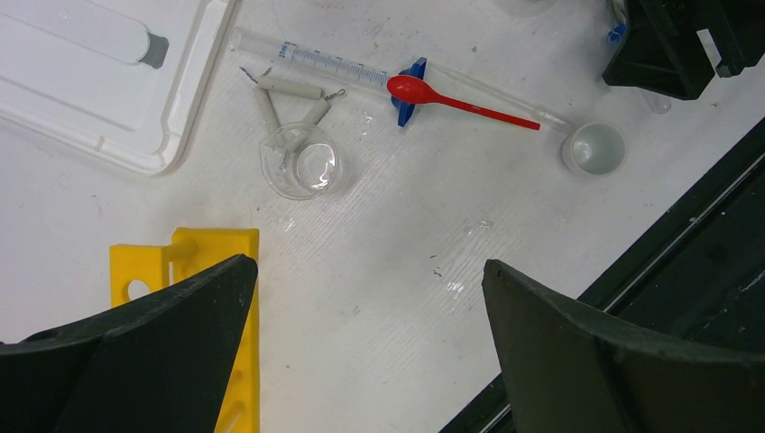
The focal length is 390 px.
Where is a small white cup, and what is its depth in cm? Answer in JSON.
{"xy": [594, 152], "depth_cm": 33.6}
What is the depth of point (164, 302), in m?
0.094
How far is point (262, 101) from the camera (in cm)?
34.7
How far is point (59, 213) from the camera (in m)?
0.372
